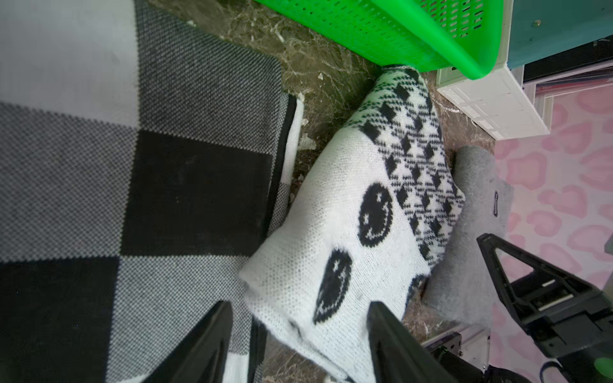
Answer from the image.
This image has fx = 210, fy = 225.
**Question:** how far is the green basket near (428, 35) away from the gripper tips
(in metres)
**Answer:** 0.22m

